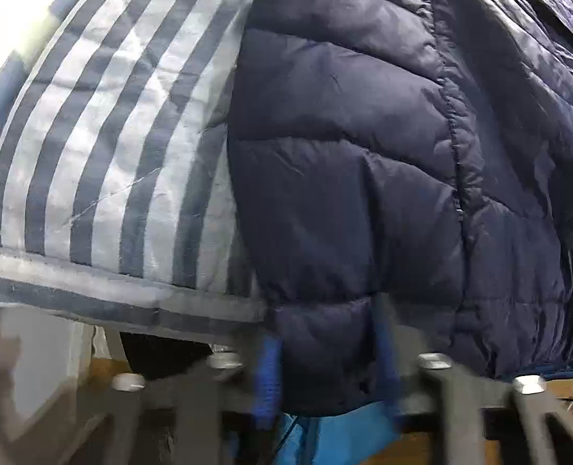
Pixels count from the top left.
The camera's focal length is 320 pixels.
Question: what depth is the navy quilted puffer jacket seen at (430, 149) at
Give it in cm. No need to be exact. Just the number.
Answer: 12

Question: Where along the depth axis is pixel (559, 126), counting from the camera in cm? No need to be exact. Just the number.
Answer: 12

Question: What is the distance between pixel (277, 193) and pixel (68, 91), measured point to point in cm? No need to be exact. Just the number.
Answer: 11

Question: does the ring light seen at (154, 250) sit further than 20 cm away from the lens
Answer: no ring light in view

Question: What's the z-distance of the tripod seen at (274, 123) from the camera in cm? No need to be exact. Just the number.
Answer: no tripod in view

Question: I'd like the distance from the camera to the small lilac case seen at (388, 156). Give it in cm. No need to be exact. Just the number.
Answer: no small lilac case in this image

